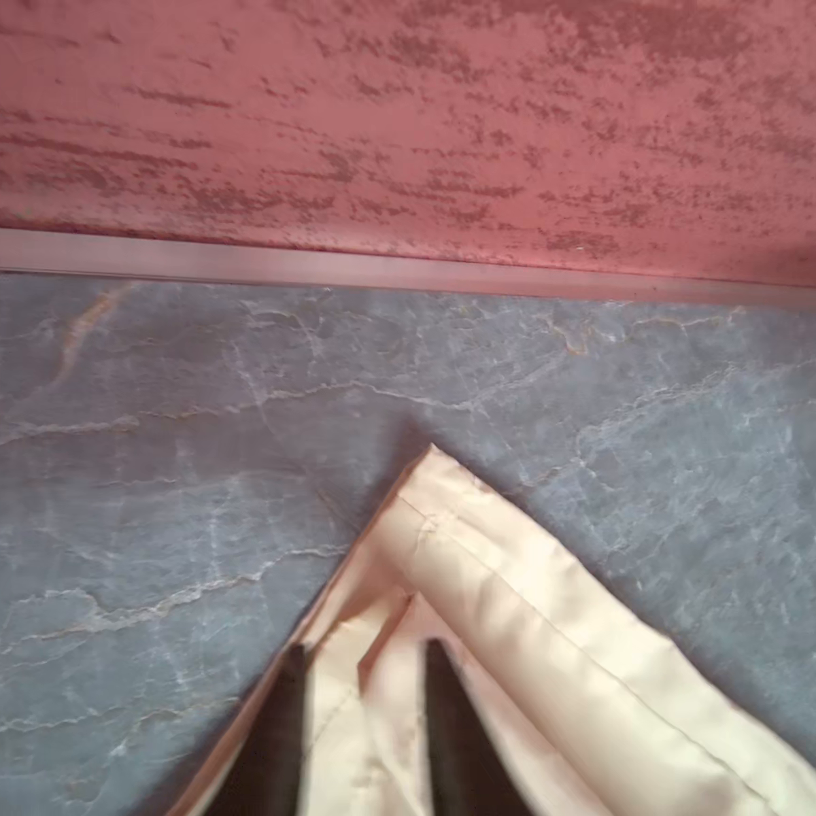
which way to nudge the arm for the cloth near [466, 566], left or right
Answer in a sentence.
To grasp the cloth near [466, 566], the jaws have to slide right.

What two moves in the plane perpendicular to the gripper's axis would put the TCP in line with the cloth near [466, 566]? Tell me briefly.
It's 4.6 cm to the right and 6.1 cm down.

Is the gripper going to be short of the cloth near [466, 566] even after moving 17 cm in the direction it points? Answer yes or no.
no

